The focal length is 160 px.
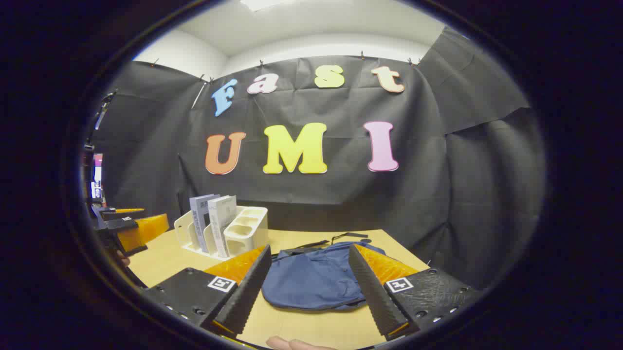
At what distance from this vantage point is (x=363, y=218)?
2.616 ft

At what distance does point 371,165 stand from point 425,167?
1.012 feet

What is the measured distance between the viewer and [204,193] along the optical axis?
0.93 metres

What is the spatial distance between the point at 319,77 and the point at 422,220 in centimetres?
114.8

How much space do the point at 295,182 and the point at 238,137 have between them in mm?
501

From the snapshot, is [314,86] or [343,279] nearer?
[343,279]

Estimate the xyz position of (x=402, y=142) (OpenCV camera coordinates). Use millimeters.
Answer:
(481, -273, 692)

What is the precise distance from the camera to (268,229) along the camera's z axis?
868 mm

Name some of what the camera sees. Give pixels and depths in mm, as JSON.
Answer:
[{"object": "grey-blue book", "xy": [199, 218], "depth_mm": 467}, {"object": "schoolbag", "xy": [316, 279], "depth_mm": 345}, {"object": "white-spined book", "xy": [221, 221], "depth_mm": 477}, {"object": "bookshelf", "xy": [243, 231], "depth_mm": 511}]

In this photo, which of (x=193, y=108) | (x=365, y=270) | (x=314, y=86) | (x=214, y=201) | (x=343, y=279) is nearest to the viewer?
(x=365, y=270)

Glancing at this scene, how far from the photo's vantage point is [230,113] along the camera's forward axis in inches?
35.36

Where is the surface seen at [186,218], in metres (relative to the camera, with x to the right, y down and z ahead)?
(-0.535, 0.142, 0.532)

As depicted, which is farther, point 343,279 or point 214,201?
point 214,201

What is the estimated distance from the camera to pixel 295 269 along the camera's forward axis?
39.4 cm

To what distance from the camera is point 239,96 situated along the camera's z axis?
2.890ft

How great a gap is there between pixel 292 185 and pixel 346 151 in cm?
33.7

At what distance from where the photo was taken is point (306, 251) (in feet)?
1.67

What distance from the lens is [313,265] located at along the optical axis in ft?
1.37
